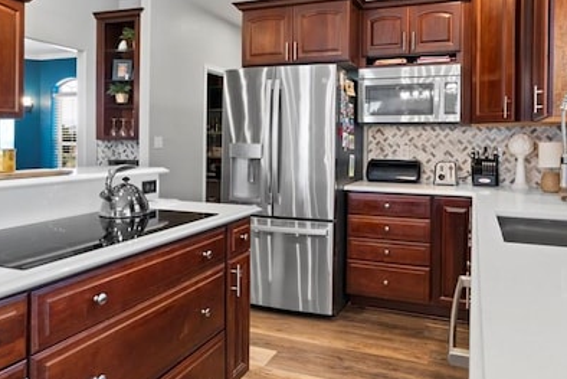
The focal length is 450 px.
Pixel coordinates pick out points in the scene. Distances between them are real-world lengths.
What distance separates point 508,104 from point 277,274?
2.05m

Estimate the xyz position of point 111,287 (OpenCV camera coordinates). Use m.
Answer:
(-0.54, 0.30, 1.49)

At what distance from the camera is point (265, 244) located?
3537 millimetres

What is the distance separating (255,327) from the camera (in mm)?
3297

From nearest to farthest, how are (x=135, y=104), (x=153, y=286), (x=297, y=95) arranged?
(x=153, y=286) → (x=297, y=95) → (x=135, y=104)

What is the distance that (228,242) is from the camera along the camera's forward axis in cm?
212

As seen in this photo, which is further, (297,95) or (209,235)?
(297,95)

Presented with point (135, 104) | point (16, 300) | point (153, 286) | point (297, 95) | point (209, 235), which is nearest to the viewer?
point (16, 300)

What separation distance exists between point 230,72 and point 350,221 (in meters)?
1.49

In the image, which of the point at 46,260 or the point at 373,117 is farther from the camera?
the point at 373,117

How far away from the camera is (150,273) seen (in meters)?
1.64

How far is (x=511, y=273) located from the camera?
45.9 inches

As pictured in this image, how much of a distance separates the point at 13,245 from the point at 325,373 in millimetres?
1764

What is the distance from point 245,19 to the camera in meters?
3.67

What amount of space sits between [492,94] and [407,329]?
67.8 inches

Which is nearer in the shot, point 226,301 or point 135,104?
point 226,301

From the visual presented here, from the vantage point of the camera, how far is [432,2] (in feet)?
10.7

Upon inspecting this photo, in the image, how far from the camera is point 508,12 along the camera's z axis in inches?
108

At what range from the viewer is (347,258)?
354 centimetres

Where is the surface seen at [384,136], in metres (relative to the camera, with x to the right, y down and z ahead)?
(0.90, -0.48, 3.90)

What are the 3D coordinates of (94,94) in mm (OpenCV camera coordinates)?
(-1930, -986, 4655)

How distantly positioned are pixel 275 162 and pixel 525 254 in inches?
88.6

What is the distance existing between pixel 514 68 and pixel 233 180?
7.16ft
